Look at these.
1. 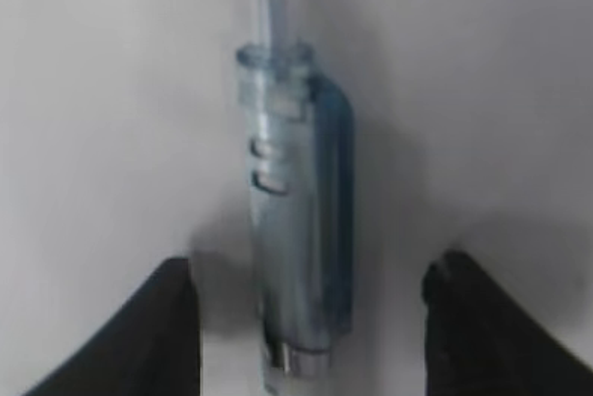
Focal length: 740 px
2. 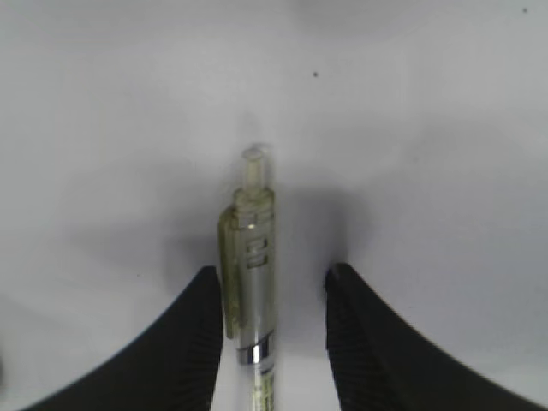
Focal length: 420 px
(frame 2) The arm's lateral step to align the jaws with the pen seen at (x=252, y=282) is 0.5 cm left.
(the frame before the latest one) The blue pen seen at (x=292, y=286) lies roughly 1.2 cm from the fingertips.
